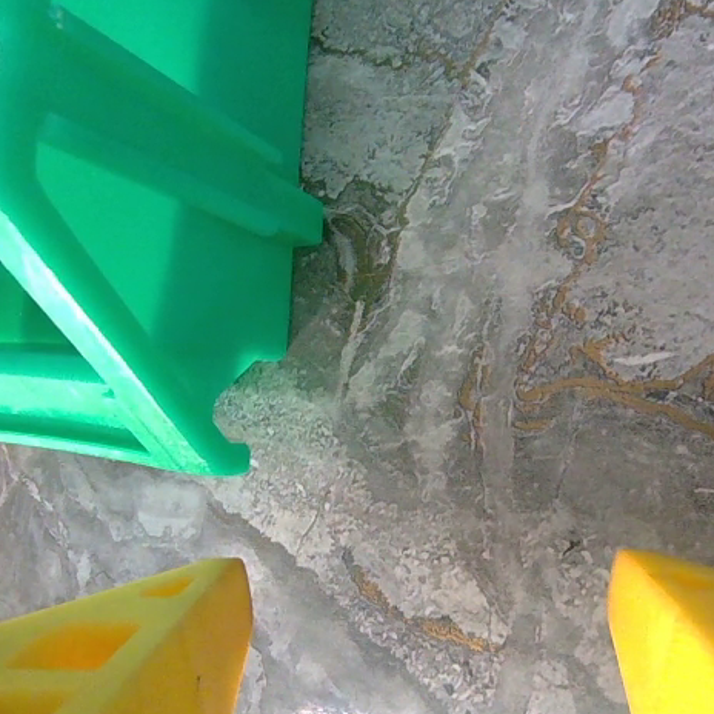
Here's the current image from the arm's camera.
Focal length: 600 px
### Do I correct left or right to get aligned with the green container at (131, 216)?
Left, I think.

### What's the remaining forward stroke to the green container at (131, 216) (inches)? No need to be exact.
Around 1 inch forward.

